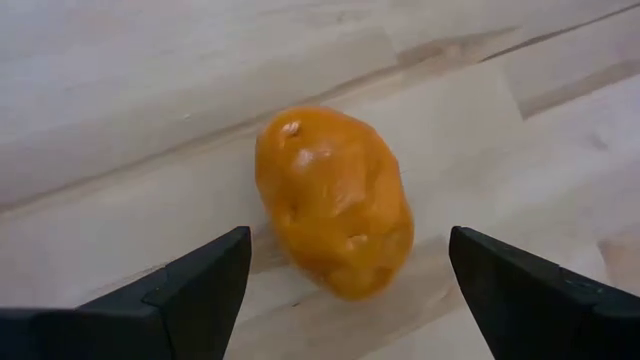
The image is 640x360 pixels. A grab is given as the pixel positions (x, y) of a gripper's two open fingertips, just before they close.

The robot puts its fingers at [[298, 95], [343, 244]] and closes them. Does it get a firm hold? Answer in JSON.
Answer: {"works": false, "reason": "finger_hits_object"}

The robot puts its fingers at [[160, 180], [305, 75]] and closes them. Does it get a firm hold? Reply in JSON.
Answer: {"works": false, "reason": "misses"}

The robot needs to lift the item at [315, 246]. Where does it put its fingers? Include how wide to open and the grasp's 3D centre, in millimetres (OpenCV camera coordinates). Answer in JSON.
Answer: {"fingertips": [[249, 232], [410, 167]], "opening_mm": 86, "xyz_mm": [5, 7, 157]}

